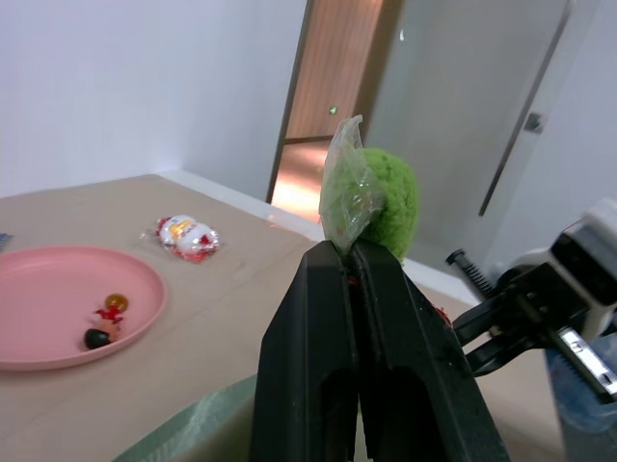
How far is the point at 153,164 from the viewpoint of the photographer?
33.07 inches

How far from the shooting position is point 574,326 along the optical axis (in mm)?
213

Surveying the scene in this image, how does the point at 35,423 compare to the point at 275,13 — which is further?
the point at 275,13

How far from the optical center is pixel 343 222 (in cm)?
9.0

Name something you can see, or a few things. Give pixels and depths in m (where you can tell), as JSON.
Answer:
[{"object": "keychain", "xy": [390, 197], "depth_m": 0.093}, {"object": "clear plastic tag", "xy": [346, 184]}]

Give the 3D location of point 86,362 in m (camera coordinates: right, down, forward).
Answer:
(-0.187, 0.111, 0.316)

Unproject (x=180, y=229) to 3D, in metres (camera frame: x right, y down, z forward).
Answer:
(-0.183, -0.001, 0.540)

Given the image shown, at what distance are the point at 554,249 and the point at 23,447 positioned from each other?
1.191 feet

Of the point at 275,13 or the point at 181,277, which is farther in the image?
the point at 275,13

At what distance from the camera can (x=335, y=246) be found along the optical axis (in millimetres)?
91

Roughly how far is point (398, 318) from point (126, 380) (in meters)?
0.325

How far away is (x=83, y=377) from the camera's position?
30.9 centimetres

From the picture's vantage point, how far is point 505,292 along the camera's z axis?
0.766ft

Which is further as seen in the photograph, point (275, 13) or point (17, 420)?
point (275, 13)

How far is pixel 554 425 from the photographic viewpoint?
396 millimetres

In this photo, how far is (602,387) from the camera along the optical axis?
0.191 metres

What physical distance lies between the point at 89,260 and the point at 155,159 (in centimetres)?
44.5

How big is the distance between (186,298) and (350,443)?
1.371 ft
